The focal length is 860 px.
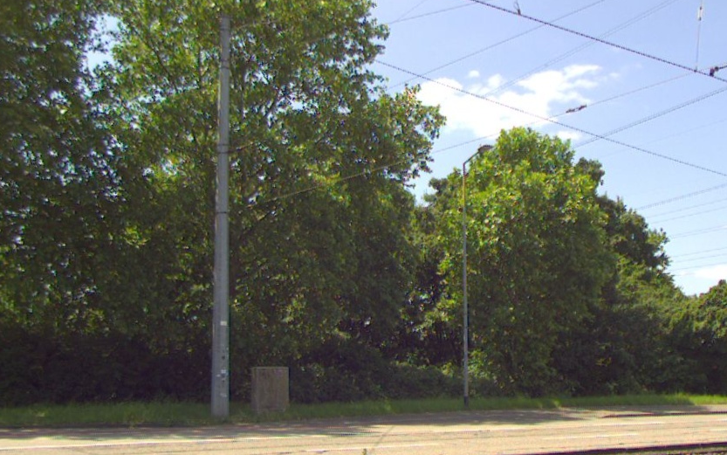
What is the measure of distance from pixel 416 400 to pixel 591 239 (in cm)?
1001

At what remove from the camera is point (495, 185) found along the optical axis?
112 feet

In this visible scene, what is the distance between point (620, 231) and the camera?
41.6 meters

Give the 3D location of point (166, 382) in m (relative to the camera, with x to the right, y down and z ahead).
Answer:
(-7.08, 5.32, 30.46)

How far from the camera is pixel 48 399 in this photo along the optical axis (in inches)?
1154

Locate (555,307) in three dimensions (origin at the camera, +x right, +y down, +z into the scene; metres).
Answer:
(7.91, 3.19, 35.37)

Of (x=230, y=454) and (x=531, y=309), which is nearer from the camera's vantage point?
(x=230, y=454)

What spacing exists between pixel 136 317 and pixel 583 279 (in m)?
17.9

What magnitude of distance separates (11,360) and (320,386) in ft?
35.3

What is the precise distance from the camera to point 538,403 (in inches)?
1246

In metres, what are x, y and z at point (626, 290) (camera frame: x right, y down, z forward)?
(14.42, 3.34, 47.24)

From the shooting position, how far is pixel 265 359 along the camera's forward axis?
96.5 ft

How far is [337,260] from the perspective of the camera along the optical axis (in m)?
26.7

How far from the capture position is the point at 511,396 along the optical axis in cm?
3147

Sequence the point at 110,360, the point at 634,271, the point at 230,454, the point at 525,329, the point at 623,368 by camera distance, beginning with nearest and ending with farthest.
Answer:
the point at 230,454, the point at 110,360, the point at 525,329, the point at 623,368, the point at 634,271

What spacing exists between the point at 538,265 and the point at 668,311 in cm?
1485

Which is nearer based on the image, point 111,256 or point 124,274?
point 111,256

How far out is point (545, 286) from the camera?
4235cm

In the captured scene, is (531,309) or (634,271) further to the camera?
(634,271)

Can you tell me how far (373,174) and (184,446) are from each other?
15.2 meters

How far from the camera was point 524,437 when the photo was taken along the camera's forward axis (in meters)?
17.5

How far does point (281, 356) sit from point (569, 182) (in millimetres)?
14002

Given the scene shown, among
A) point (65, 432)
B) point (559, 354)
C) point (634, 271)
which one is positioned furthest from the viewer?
point (634, 271)
